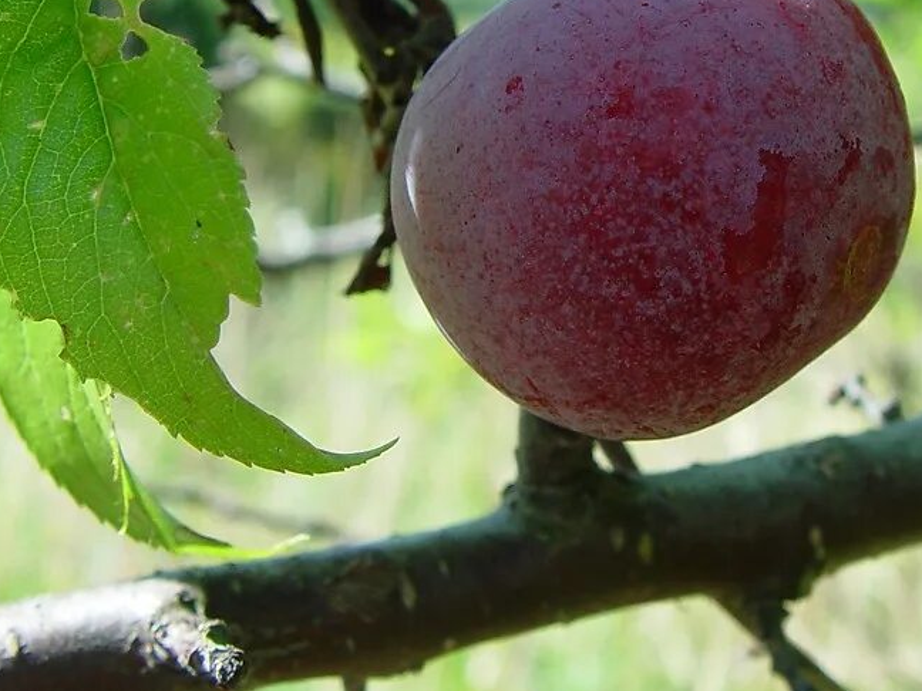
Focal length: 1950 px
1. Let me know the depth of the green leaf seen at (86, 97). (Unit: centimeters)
About 9.4 cm.
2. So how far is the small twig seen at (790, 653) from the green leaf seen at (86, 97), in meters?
My estimate is 0.056 m.
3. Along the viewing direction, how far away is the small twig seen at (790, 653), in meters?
I'd say 0.121 m.
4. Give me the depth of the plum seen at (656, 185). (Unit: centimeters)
Looks like 9.5 cm.
